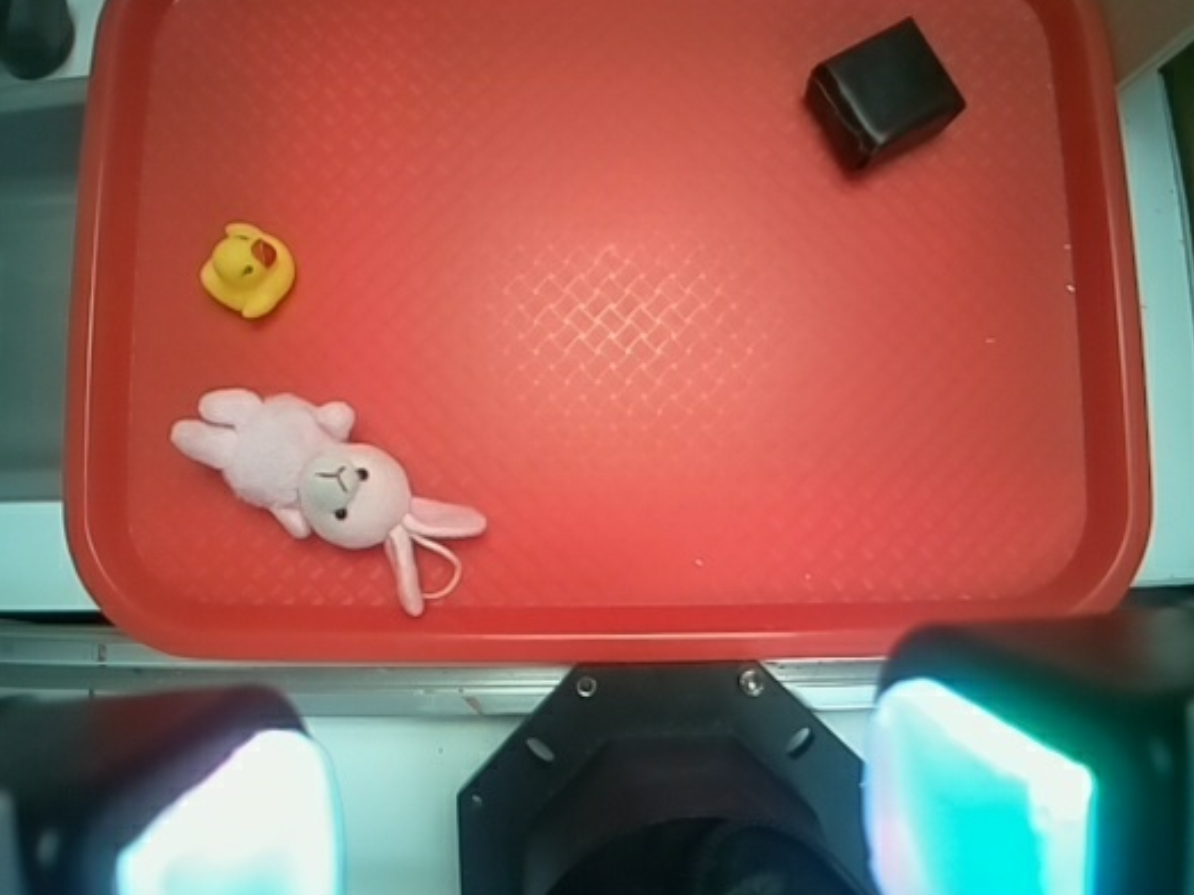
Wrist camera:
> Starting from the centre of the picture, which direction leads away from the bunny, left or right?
Right
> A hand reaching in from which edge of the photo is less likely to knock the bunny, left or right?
Right
